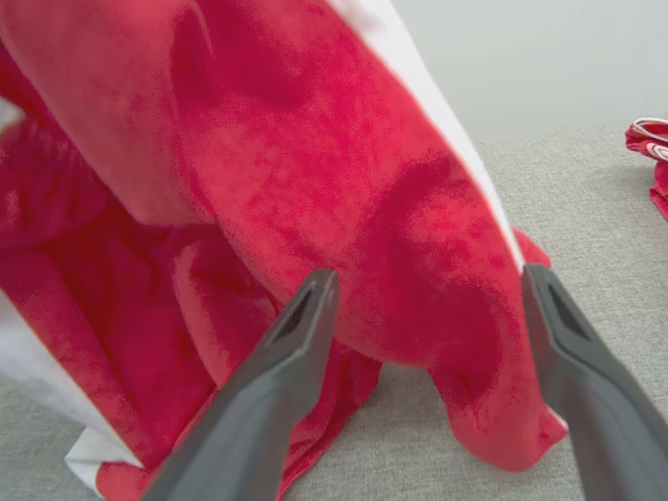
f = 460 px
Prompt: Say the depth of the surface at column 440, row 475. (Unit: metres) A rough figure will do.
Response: 0.18 metres.

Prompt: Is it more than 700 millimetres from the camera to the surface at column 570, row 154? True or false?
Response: False.

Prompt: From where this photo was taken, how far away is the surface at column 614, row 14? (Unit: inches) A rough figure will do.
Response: 23 inches.

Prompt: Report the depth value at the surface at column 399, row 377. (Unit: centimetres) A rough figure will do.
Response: 22 centimetres.

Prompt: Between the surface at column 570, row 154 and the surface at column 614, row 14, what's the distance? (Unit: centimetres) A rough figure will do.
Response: 38 centimetres.

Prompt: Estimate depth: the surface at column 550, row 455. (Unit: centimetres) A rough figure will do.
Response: 17 centimetres.

